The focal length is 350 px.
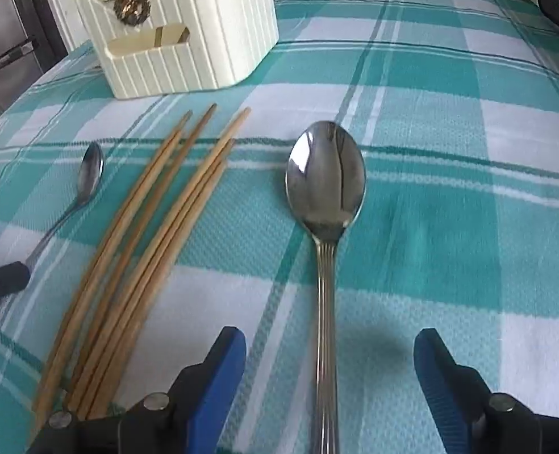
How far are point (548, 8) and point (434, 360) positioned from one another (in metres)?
0.53

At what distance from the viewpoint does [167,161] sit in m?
0.23

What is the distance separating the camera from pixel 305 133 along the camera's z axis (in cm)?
18.2

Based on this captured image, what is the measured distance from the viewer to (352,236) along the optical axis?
0.533ft

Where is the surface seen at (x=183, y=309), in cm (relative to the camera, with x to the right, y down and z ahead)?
(-4.5, 3.7, 15.5)

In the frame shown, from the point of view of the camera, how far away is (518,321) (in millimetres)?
117

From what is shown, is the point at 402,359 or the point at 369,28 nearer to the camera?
the point at 402,359

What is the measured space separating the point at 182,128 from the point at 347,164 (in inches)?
5.48

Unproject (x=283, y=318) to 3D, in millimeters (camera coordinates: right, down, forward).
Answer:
(1, 38, 143)

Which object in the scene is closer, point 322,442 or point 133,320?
point 322,442

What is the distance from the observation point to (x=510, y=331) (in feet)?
0.38

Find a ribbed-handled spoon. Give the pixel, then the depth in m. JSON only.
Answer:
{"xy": [326, 302], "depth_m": 0.141}

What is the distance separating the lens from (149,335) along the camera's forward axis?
0.15 m

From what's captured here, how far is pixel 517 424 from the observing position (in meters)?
0.06

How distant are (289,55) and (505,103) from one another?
19.9cm

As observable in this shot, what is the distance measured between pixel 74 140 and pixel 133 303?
0.22 metres

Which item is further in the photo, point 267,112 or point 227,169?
point 267,112

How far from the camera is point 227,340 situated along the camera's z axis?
4.21 inches
